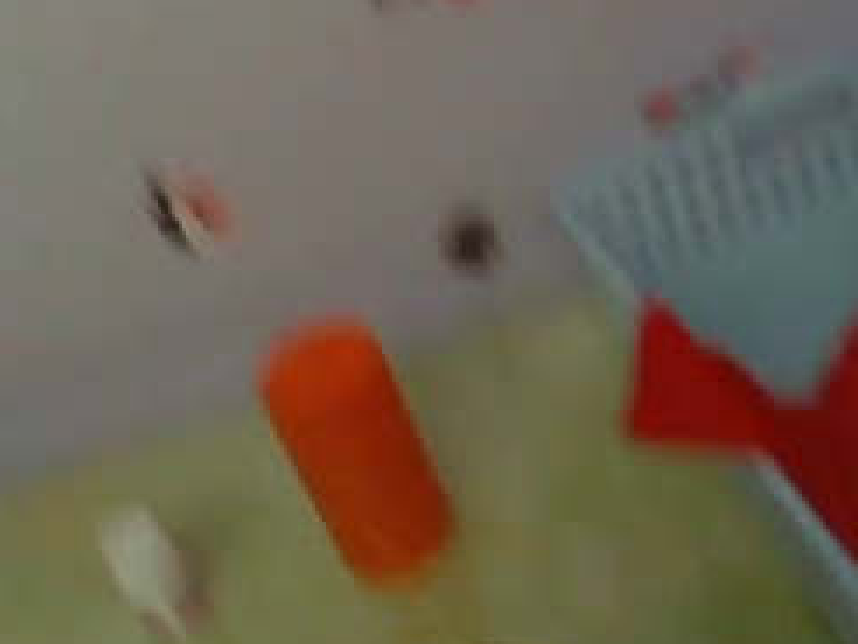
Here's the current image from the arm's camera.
Looking at the light blue lattice basket located at (775, 211) and the orange cylinder located at (334, 397), the one further back is the light blue lattice basket.
Measured across, the orange cylinder located at (334, 397) comes to 50 millimeters.
